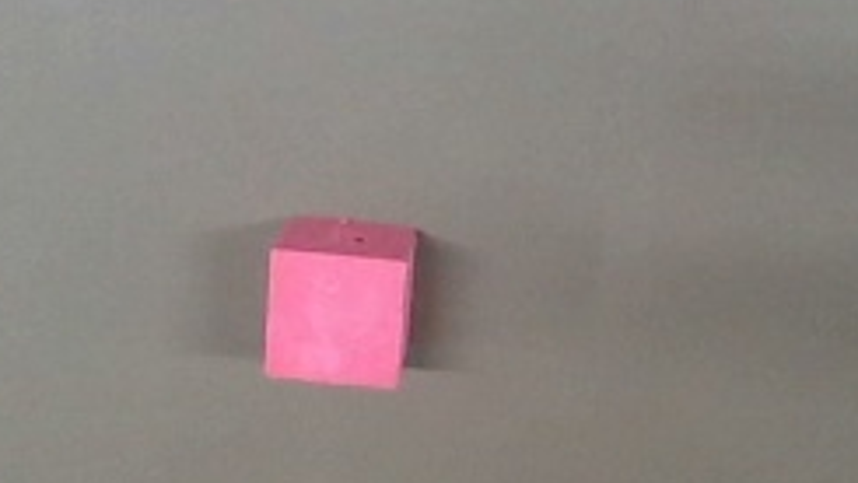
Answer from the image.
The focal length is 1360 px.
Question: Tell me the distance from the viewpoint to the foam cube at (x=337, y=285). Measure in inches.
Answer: 23.3 in

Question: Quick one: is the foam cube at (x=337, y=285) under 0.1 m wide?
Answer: yes

